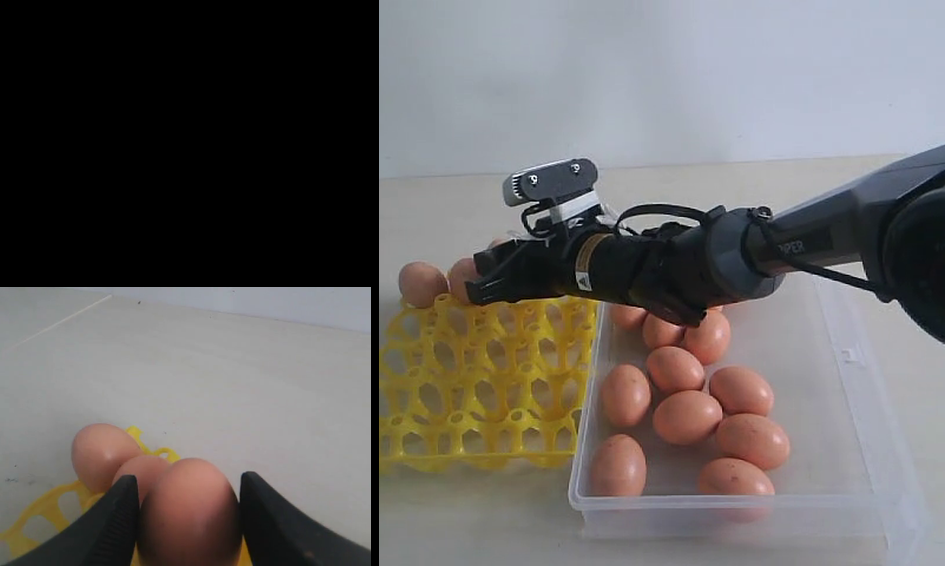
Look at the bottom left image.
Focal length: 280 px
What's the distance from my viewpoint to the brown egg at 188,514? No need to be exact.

0.10 metres.

